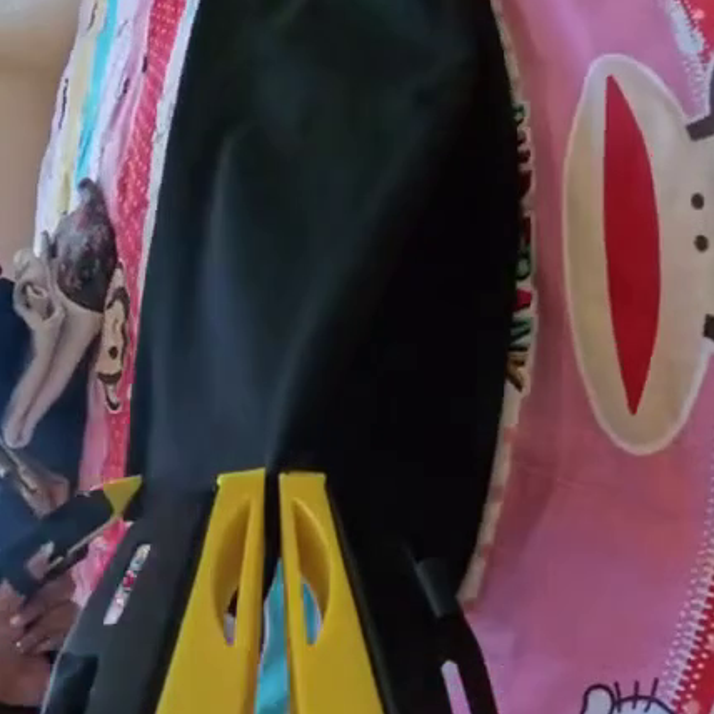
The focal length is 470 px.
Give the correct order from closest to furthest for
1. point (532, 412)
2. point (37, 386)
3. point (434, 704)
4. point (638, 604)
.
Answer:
point (434, 704) < point (638, 604) < point (532, 412) < point (37, 386)

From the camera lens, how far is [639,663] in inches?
5.39

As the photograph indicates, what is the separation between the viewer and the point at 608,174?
0.637 ft

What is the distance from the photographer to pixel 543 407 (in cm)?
19.8

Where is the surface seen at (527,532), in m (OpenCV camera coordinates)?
(0.076, 0.070, 0.186)

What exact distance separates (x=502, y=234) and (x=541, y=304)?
0.036 metres

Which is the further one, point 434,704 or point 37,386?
point 37,386

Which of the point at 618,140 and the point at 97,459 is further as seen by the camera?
the point at 97,459

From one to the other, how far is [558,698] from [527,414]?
12.1cm

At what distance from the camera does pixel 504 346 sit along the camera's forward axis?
20.8 centimetres

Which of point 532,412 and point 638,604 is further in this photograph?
point 532,412

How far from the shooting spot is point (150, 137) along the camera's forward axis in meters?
0.482

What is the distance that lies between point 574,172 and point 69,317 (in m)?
0.530

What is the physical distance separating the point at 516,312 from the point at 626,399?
2.46 inches

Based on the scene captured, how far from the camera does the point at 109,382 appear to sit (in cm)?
48.2

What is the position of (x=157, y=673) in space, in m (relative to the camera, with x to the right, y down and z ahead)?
(-0.029, 0.047, 0.055)

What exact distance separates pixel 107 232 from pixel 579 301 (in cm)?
52.6

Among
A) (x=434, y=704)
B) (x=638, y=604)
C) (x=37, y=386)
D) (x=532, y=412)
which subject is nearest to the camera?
(x=434, y=704)

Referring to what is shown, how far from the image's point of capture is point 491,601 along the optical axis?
18.4 cm

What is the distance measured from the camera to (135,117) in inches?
21.08

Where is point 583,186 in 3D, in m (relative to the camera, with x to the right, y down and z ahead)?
(0.102, -0.081, 0.201)

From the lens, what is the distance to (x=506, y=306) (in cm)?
21.1

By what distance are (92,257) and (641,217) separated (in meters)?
0.555
